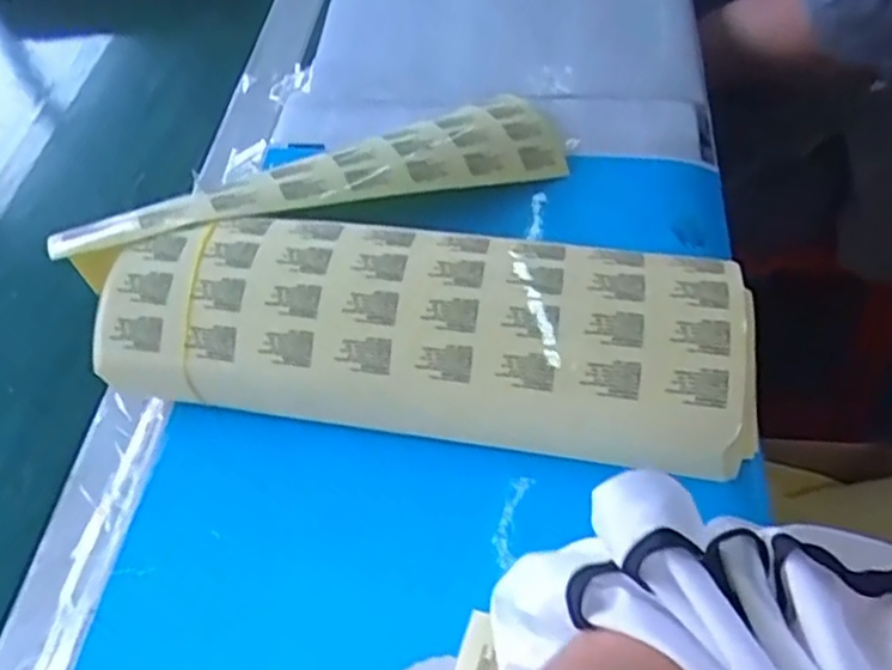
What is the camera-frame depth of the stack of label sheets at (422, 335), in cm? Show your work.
Edges: (104, 281), (756, 377)
Real span across the view ~ 31.4 cm
Span in the image = sqrt((756 - 104)**2 + (377 - 281)**2) = 659 px
Focal length ~ 810 px
Depth = focal length * real span / span in the image = 810 * 31.4 / 659 = 38.6 cm
